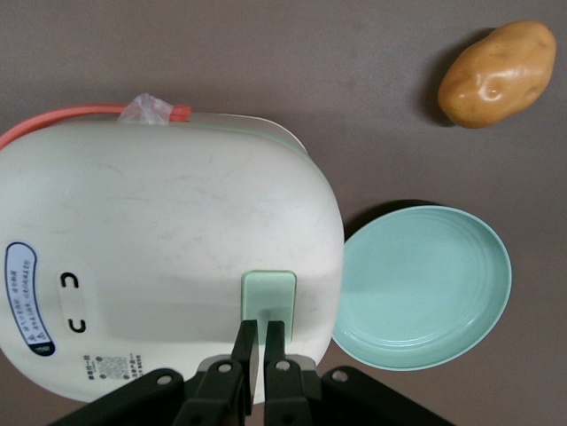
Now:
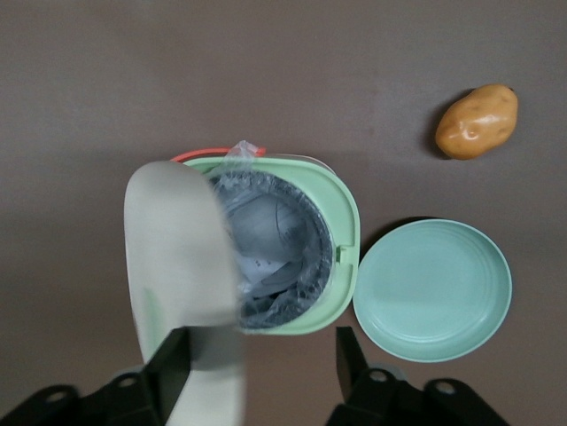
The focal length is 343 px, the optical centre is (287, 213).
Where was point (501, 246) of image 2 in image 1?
[501, 235]
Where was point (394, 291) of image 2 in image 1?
[371, 290]
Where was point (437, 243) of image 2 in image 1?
[427, 233]
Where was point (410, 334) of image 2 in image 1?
[387, 338]
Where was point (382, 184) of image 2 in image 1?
[362, 157]
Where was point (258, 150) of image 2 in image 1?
[173, 110]
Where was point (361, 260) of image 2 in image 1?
hidden
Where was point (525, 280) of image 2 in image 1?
[522, 275]
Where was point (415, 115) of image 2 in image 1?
[412, 64]
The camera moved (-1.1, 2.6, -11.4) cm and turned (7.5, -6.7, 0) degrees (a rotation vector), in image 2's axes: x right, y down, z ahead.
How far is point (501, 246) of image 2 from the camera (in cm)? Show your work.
Match in image 1: (501, 235)
Lens distortion: small
Corrected for the turn = (501, 235) rotated by (-7.5, 6.7, 0) degrees = (566, 285)
Parallax in x = 566 - 501 = 65 px
Pixels from centre = 566 - 287 = 279 px
Depth = (focal length * move right - pixels from centre * move ahead) / parallax = (343 * (-1.1) - 279 * (-11.4)) / 65 = (-377.3 - (-3180.6)) / 65 = 2803.3 / 65 = 43.1 cm
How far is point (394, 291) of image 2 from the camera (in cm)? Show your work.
Match in image 1: (371, 290)
Lens distortion: small
Corrected for the turn = (371, 290) rotated by (-7.5, 6.7, 0) degrees = (419, 343)
Parallax in y = 343 - 291 = 52 px
Pixels from centre = 343 - 213 = 130 px
Depth = (focal length * move down - pixels from centre * move ahead) / parallax = (343 * 2.6 - 130 * (-11.4)) / 52 = (891.8 - (-1482)) / 52 = 2373.8 / 52 = 45.7 cm
